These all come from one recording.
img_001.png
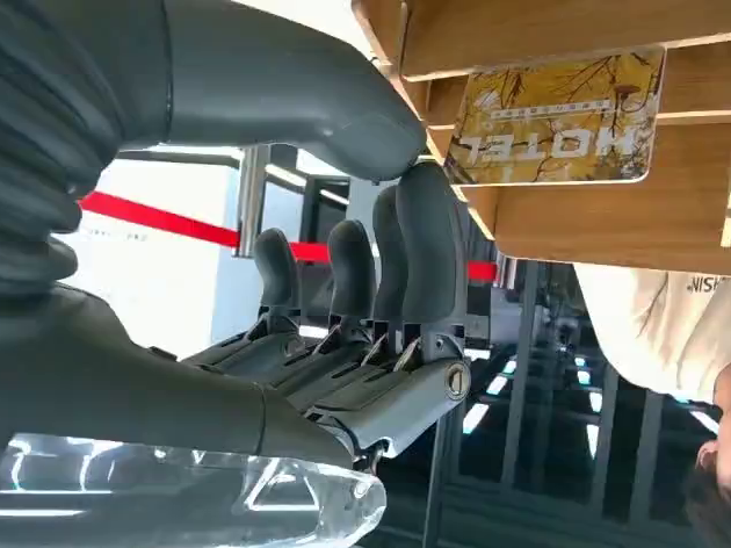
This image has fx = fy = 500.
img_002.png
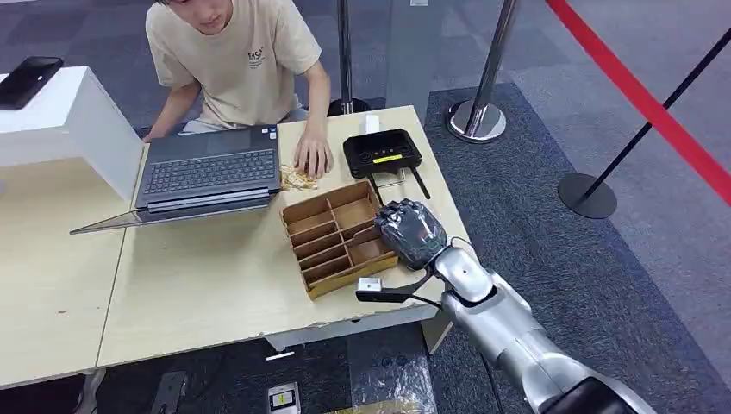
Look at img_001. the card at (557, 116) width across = 0.053 m.
